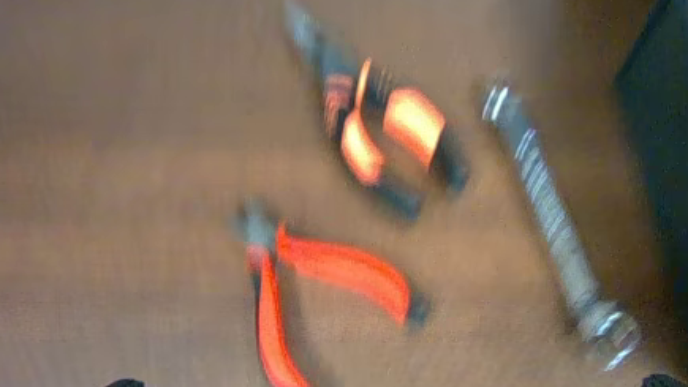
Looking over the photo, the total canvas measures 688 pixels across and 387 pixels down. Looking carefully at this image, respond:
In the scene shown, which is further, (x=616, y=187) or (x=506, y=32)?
(x=506, y=32)

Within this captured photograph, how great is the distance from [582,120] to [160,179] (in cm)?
23.9

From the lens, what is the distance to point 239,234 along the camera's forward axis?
0.266 meters

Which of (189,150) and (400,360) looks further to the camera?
(189,150)

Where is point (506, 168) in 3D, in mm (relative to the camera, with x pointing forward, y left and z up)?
(276, -90, 14)

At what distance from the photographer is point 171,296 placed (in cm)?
25.4

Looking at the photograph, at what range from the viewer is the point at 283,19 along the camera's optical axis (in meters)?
0.343

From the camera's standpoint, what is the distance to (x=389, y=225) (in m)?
0.264

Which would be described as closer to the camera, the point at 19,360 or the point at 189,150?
the point at 19,360

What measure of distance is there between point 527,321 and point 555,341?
1.6cm

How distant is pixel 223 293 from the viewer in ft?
0.829

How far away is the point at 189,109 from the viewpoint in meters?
0.311

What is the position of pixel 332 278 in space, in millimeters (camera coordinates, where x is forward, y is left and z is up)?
(252, 5, -42)

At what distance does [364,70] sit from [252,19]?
9.5 centimetres

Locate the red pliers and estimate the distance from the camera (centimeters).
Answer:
[271,327], 23.0 centimeters

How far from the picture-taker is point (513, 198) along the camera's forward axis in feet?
0.872

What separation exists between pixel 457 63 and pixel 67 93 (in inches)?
9.21

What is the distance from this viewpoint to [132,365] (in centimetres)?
23.9
